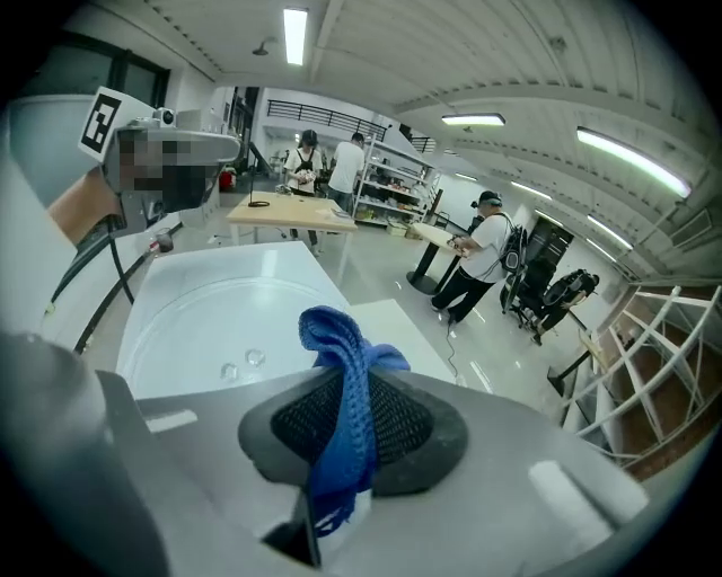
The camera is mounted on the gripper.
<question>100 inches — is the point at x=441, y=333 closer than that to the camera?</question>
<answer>Yes.</answer>
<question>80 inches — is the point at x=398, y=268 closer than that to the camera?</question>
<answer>No.</answer>
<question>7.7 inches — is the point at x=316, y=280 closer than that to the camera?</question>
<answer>No.</answer>
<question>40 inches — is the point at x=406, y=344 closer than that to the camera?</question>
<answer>Yes.</answer>
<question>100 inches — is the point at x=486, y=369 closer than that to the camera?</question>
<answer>Yes.</answer>
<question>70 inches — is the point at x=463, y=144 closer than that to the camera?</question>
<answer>No.</answer>
